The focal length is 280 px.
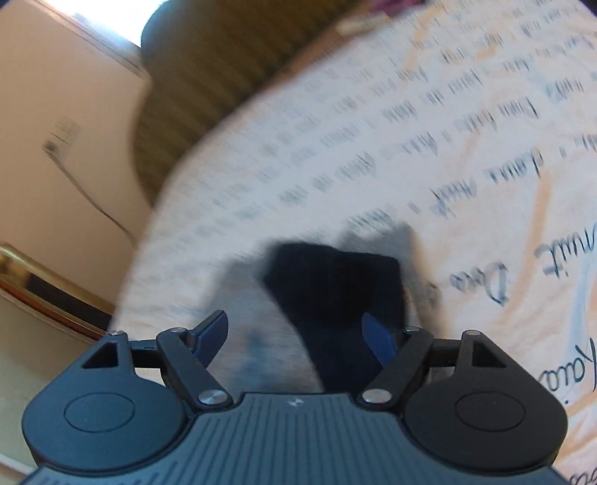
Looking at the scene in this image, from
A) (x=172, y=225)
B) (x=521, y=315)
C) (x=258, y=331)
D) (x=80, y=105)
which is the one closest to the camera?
(x=521, y=315)

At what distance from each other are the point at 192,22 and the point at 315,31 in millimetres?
506

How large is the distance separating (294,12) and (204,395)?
4.173 ft

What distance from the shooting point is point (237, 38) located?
803mm

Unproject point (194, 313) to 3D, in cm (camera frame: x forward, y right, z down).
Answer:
(33.1, -12.9, 7.8)

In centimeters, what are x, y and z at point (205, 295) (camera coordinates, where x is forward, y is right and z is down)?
(33.6, -11.6, 5.4)

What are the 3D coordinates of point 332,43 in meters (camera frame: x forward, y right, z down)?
(0.725, 0.117, -0.686)

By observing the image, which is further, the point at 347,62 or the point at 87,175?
the point at 87,175

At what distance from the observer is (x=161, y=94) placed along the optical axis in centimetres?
79.7

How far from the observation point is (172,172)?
36.83 inches

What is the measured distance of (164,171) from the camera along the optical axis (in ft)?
3.036

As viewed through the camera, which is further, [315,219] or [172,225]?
[172,225]

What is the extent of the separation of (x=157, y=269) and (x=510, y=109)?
607mm

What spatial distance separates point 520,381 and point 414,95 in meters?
0.293

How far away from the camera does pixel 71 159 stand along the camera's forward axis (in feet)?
2.433

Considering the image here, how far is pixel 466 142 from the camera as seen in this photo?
0.179 m

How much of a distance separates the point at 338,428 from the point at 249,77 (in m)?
1.112

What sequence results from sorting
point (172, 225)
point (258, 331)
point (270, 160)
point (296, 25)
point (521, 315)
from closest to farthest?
point (521, 315) < point (258, 331) < point (270, 160) < point (172, 225) < point (296, 25)

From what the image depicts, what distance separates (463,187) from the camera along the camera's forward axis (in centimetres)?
16.6

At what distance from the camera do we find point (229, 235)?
369mm

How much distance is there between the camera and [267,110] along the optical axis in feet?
1.805

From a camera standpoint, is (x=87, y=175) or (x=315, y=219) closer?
(x=315, y=219)

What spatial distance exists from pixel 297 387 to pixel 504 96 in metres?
0.294
